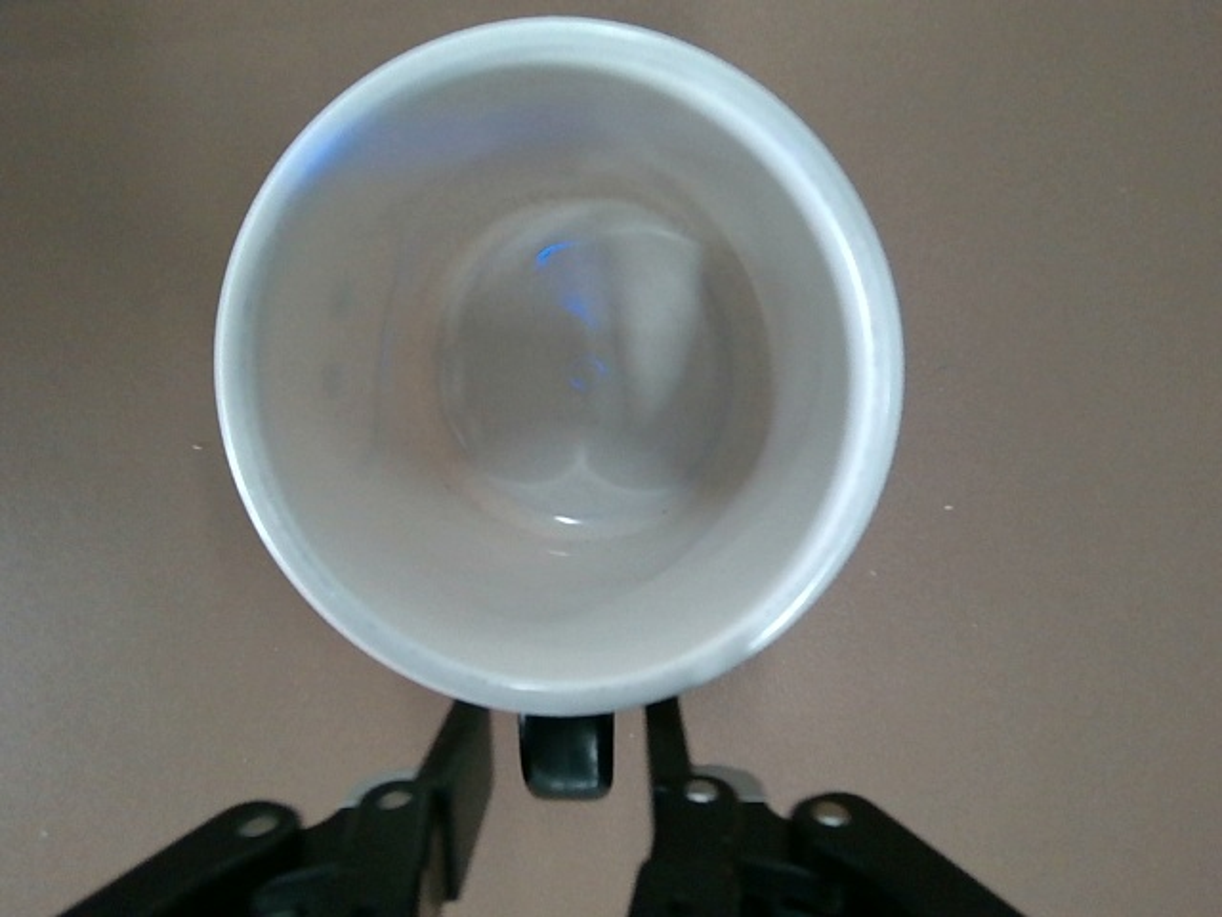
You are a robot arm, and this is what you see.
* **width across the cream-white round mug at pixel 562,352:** 9.7 cm.
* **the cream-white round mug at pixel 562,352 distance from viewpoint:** 18.5 cm.
